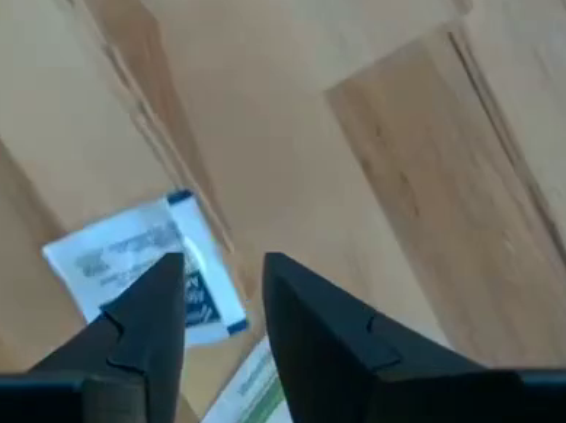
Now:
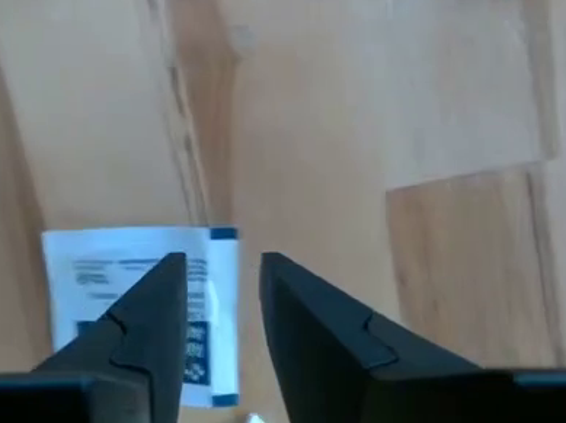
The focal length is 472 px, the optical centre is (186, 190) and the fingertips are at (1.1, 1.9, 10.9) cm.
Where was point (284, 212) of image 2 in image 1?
[244, 141]
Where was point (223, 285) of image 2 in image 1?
[199, 239]
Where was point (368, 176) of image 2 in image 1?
[304, 84]
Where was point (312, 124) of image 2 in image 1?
[238, 55]
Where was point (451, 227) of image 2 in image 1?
[394, 104]
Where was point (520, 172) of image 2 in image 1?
[441, 33]
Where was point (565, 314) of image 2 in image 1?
[525, 150]
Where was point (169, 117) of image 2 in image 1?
[120, 92]
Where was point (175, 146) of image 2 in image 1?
[133, 115]
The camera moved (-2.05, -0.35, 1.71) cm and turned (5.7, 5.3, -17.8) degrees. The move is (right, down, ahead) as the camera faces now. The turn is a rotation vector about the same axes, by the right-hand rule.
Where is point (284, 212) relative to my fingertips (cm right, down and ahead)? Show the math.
Match in image 1: (244, 141)
Lens distortion: small
Without the rotation = (244, 141) rotated by (-5.7, -5.3, 17.8) degrees = (205, 201)
Parallax in x = 205 - 284 = -79 px
Pixels from centre = 205 - 186 = 19 px
Depth = (focal length * move right - pixels from centre * move ahead) / parallax = (472 * (-2.05) - 19 * 1.71) / (-79) = (-967.6 - 32.49) / (-79) = -1000.09 / (-79) = 12.7 cm
Right of the camera = (x - centre x) * depth / focal length = (284 - 186) * 12.7 / 472 = 2.6 cm
Down from the camera = (y - centre y) * depth / focal length = (212 - 190) * 12.7 / 472 = 0.6 cm
Offset = (right, down, depth) - fingertips = (2.6, 0.6, 12.7) - (1.1, 1.9, 10.9) = (1.5, -1.3, 1.8) cm
Between the fingers? no
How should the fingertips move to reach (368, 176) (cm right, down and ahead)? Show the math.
Match in image 1: (304, 84)
Lens distortion: small
Without the rotation = (304, 84) rotated by (-5.7, -5.3, 17.8) degrees = (276, 166)
Parallax in x = 276 - 368 = -92 px
Pixels from centre = 276 - 186 = 90 px
Depth = (focal length * move right - pixels from centre * move ahead) / parallax = (472 * (-2.05) - 90 * 1.71) / (-92) = (-967.6 - 153.9) / (-92) = -1121.5 / (-92) = 12.2 cm
Right of the camera = (x - centre x) * depth / focal length = (368 - 186) * 12.2 / 472 = 4.7 cm
Down from the camera = (y - centre y) * depth / focal length = (176 - 190) * 12.2 / 472 = -0.4 cm
Offset = (right, down, depth) - fingertips = (4.7, -0.4, 12.2) - (1.1, 1.9, 10.9) = (3.6, -2.3, 1.3) cm
Between the fingers? no
